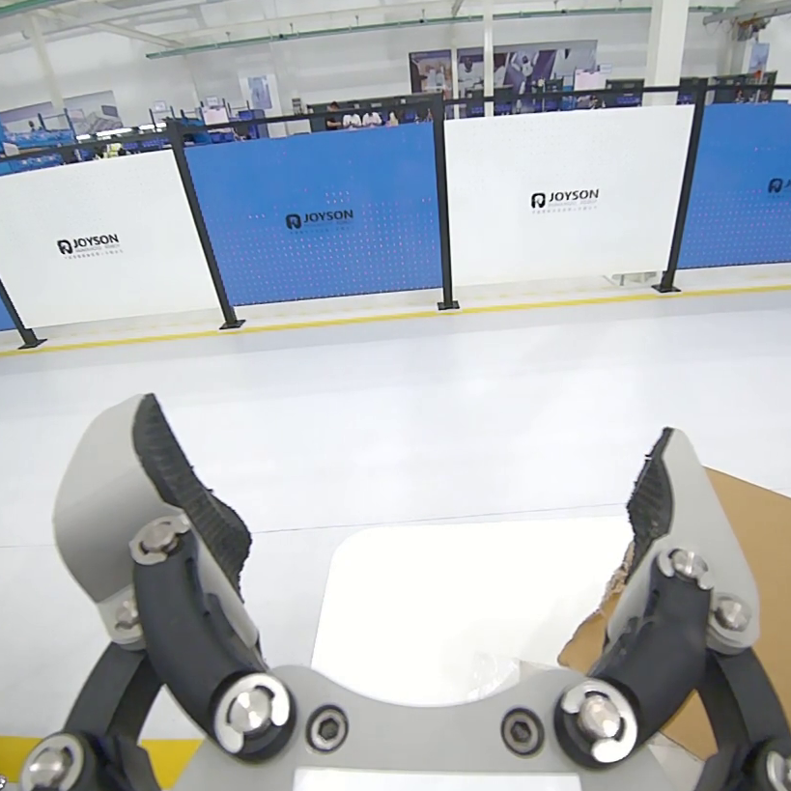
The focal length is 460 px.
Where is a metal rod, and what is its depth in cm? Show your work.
Location: (701, 101)
Opposite edges: (665, 293), (708, 82)
Size in pixels = √((708 − 665)² + (293 − 82)²) = 215 px
Real size ≈ 118.1 cm
Distance = focal length × real size ÷ size in pixels = 460 × 118.1 ÷ 215 = 252.7 cm
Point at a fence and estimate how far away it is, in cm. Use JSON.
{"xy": [233, 215], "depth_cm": 267.3}
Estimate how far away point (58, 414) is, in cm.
215.5
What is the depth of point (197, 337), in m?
2.814
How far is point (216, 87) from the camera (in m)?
8.096
